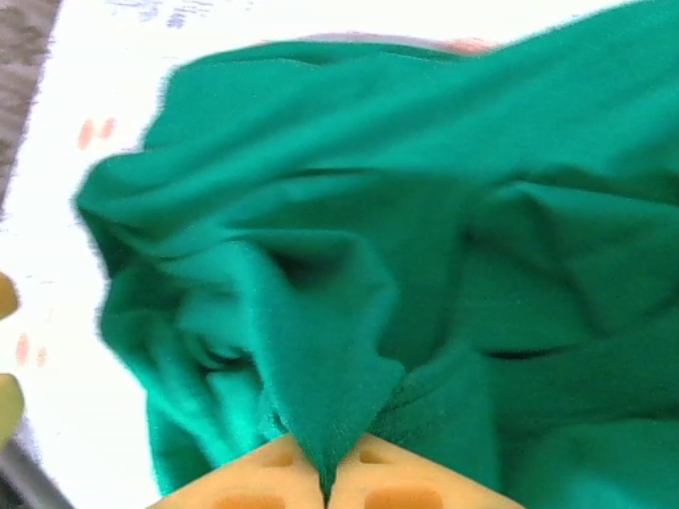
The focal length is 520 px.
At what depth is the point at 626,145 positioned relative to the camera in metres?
0.16

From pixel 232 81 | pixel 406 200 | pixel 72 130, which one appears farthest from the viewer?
pixel 72 130

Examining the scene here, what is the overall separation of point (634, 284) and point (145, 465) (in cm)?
29.1

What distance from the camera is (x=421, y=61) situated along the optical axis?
206mm

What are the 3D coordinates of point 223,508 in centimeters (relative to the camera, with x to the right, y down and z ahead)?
(-1.6, 3.5, 6.9)

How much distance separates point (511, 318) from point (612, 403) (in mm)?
36

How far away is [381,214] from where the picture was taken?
0.614 feet

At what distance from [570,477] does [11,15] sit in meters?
0.72

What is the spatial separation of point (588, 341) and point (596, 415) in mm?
21

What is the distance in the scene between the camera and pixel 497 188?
0.555 ft

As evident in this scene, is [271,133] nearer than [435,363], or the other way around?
[435,363]

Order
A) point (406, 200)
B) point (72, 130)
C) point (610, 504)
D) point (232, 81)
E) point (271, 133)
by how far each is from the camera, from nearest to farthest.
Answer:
point (610, 504), point (406, 200), point (271, 133), point (232, 81), point (72, 130)

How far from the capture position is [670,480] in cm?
13.0

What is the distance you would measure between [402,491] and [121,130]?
415 millimetres

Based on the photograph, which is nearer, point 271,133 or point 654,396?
point 654,396

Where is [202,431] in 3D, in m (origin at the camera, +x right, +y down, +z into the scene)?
(-0.057, 0.074, 0.211)

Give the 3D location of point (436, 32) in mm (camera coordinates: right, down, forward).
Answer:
(46, -106, 249)

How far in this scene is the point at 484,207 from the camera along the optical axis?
0.17 m

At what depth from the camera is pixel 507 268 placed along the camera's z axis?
0.548ft

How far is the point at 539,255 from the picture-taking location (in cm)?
16.1

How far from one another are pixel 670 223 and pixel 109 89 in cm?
44.0

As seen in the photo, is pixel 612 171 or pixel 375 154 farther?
pixel 375 154

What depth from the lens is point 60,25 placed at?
21.52 inches
